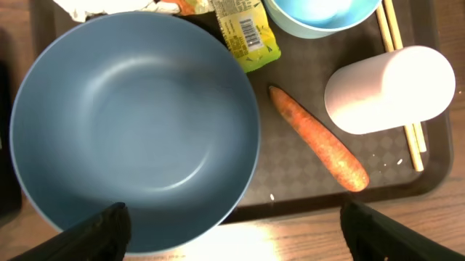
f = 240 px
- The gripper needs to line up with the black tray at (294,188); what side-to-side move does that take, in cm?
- From here, 6.4 centimetres to the right.
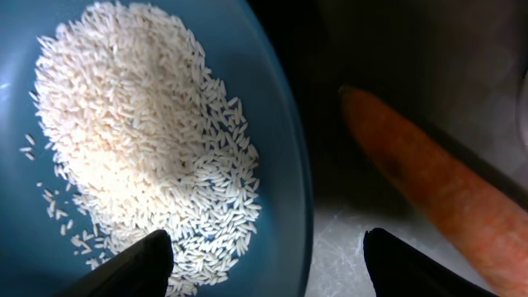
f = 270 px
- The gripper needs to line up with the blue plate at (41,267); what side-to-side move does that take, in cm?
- From here, 13.1 centimetres to the left.
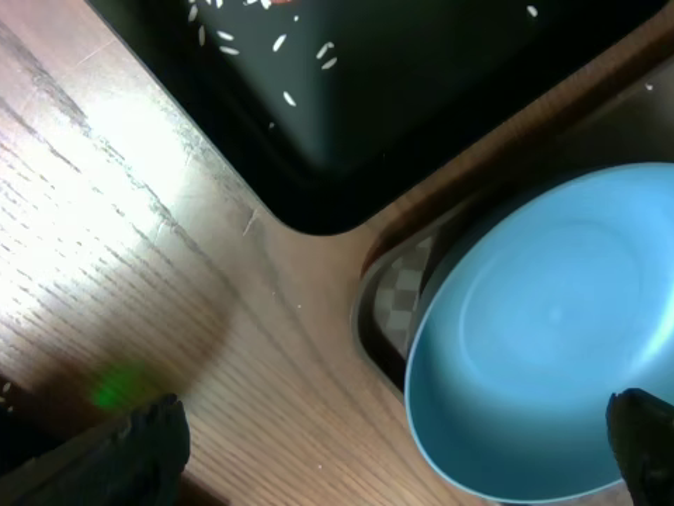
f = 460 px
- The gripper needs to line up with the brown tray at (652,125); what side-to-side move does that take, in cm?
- From here, 13.4 centimetres to the right.
